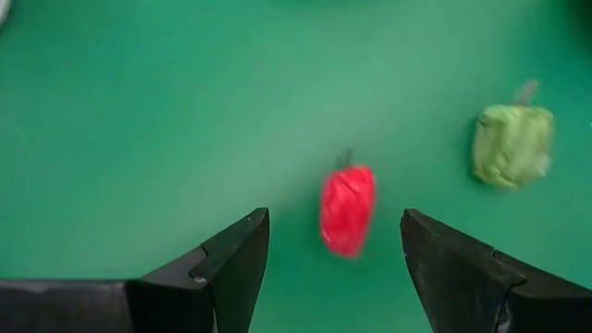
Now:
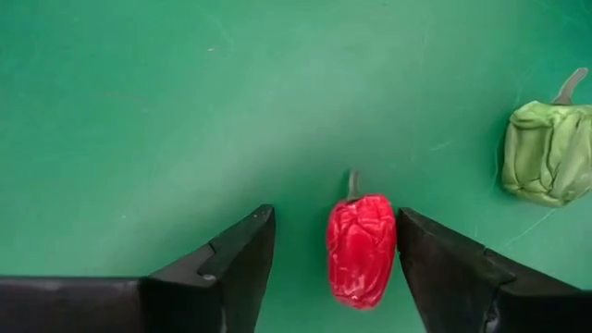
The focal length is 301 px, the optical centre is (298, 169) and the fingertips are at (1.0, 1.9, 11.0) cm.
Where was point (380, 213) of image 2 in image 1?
[365, 179]
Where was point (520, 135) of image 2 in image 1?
[484, 130]
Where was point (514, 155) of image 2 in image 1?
[480, 147]
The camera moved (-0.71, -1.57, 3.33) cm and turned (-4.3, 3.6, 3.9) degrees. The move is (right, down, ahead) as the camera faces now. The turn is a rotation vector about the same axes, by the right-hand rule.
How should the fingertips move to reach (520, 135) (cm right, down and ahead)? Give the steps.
Same point in image 1: (484, 130)
Lens distortion: small
With the camera's turn undone = (484, 130) rotated by (4.3, -3.6, -3.9) degrees = (457, 97)
Shift in x = 457 − 520 = -63 px
Pixels from centre = 457 − 298 = 159 px
Depth = (focal length × move right − pixels from centre × move ahead) ÷ shift = (301 × (-0.71) − 159 × 3.33) ÷ (-63) = (-213.71 − 529.47) ÷ (-63) = -743.18 ÷ (-63) = 11.8 cm
Right of the camera = (x − centre x) × depth ÷ focal length = (520 − 298) × 11.8 ÷ 301 = 8.7 cm
Down from the camera = (y − centre y) × depth ÷ focal length = (135 − 169) × 11.8 ÷ 301 = -1.3 cm
From the fingertips = (right, down, depth) − fingertips = (8.7, -1.3, 11.8) − (1.0, 1.9, 11.0) = (7.7, -3.2, 0.8) cm
Between the fingers? no
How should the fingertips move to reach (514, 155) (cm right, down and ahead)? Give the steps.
Same point in image 1: (480, 147)
Lens distortion: small
With the camera's turn undone = (480, 147) rotated by (4.3, -3.6, -3.9) degrees = (454, 114)
Shift in x = 454 − 514 = -60 px
Pixels from centre = 454 − 298 = 156 px
Depth = (focal length × move right − pixels from centre × move ahead) ÷ shift = (301 × (-0.71) − 156 × 3.33) ÷ (-60) = (-213.71 − 519.48) ÷ (-60) = -733.19 ÷ (-60) = 12.2 cm
Right of the camera = (x − centre x) × depth ÷ focal length = (514 − 298) × 12.2 ÷ 301 = 8.8 cm
Down from the camera = (y − centre y) × depth ÷ focal length = (155 − 169) × 12.2 ÷ 301 = -0.6 cm
From the fingertips = (right, down, depth) − fingertips = (8.8, -0.6, 12.2) − (1.0, 1.9, 11.0) = (7.8, -2.5, 1.2) cm
Between the fingers? no
